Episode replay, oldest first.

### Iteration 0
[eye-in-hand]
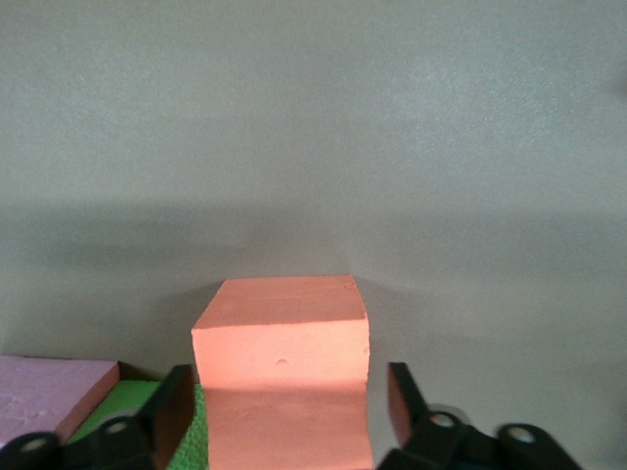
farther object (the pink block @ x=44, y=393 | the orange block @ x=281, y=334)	The pink block.
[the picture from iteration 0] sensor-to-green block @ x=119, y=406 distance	18cm.

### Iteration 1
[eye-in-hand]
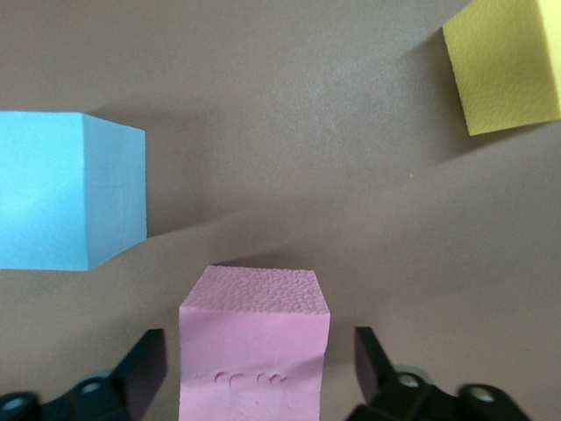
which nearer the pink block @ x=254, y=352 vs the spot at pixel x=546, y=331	The pink block @ x=254, y=352.
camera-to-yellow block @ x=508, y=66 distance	14cm.
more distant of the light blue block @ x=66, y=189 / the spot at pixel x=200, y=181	The spot at pixel x=200, y=181.
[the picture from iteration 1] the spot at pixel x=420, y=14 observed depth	17cm.
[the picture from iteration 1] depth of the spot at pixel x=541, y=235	19cm.
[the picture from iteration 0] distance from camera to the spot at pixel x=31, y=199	18cm.
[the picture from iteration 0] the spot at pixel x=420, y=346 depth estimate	20cm.
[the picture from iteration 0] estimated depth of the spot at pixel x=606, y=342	20cm.
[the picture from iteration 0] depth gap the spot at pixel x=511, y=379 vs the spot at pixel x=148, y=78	3cm.
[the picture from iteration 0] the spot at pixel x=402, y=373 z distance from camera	14cm.
